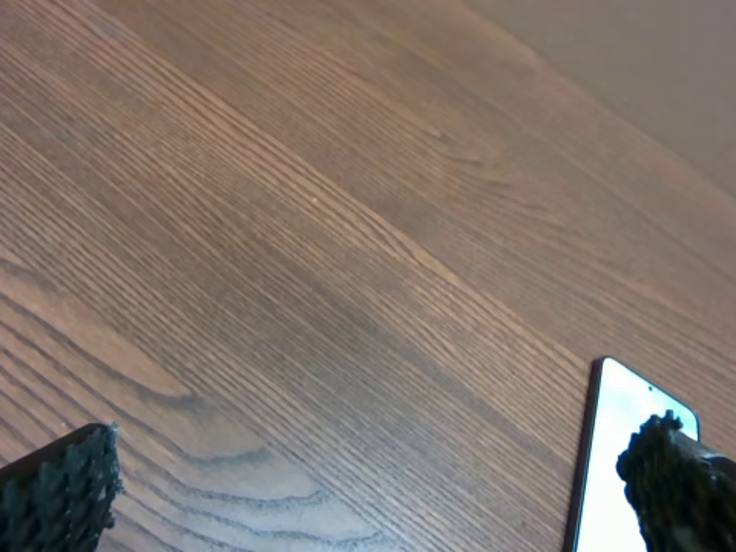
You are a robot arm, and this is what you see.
dist pixel (101, 505) to pixel (634, 213)? In cm, please. Roughly is fine. Tell me briefly. Close to 47 centimeters.
Can you tell if pixel (634, 213) is more than 90 centimeters away from the camera? no
If I drew a straight line from pixel (511, 135) to pixel (32, 404), how long would it be? In cm, please. Roughly is fine. Answer in a sentence. My estimate is 40 centimeters.
Tell me the distance from the viewpoint to pixel (193, 459). In cm, please. Roughly is fine. Answer in a sentence. The depth is 20 centimeters.
If you stretched a string from pixel (509, 468) straight to pixel (193, 459), how long would it be? In cm, please. Roughly is fine. Answer in a sentence. It's about 16 centimeters.
Which is further off, pixel (101, 505) or pixel (509, 468)? Answer in a sentence. My answer is pixel (509, 468).
